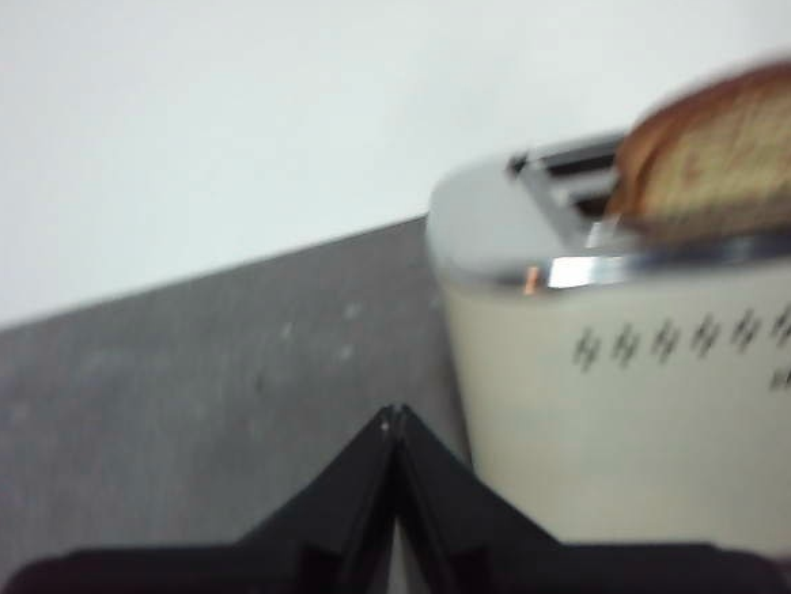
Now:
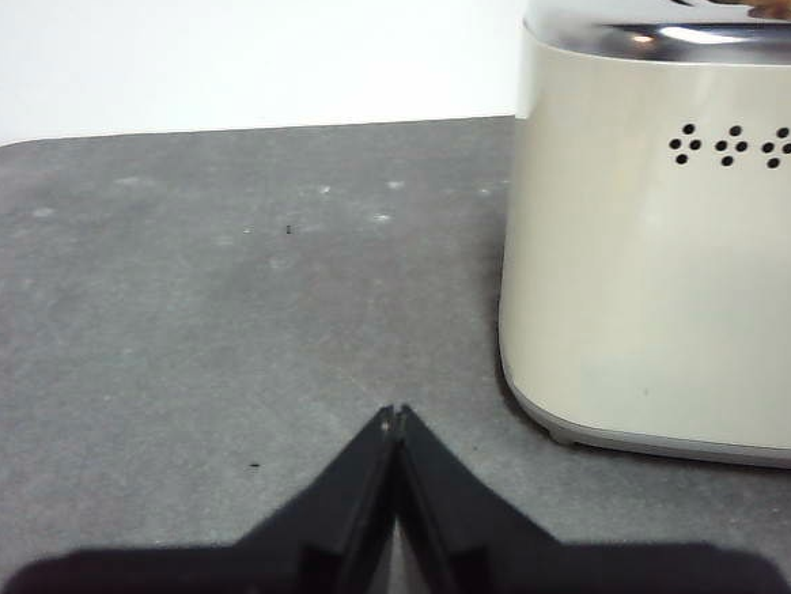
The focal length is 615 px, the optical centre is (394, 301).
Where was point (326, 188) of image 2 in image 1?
[288, 328]
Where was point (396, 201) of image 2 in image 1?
[356, 330]
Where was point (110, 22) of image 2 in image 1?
[53, 207]
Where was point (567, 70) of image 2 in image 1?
[476, 290]
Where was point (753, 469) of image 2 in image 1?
hidden
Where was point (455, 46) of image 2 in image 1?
[381, 162]
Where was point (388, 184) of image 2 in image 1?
[345, 311]
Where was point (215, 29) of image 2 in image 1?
[154, 193]
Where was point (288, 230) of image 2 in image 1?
[260, 384]
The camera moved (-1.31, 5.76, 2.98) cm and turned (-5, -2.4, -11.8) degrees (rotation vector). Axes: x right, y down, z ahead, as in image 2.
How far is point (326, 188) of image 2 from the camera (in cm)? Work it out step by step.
Same point in image 1: (288, 328)
Lens distortion: small
With the camera's turn undone = (288, 328) rotated by (5, 2.4, 11.8) degrees = (316, 255)
Shift in y = 255 − 188 = 67 px
Pixels from centre = 255 − 301 = -46 px
Depth = (focal length × move down − pixels from centre × move ahead) / shift = (615 × 5.76 − (-46) × 2.98) / 67 = (3542.4 − (-137.08)) / 67 = 3679.48 / 67 = 54.9 cm
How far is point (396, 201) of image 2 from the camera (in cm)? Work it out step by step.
Same point in image 1: (356, 330)
Lens distortion: small
With the camera's turn undone = (356, 330) rotated by (5, 2.4, 11.8) degrees = (382, 271)
Shift in y = 271 − 201 = 70 px
Pixels from centre = 271 − 301 = -30 px
Depth = (focal length × move down − pixels from centre × move ahead) / shift = (615 × 5.76 − (-30) × 2.98) / 70 = (3542.4 − (-89.4)) / 70 = 3631.8 / 70 = 51.9 cm
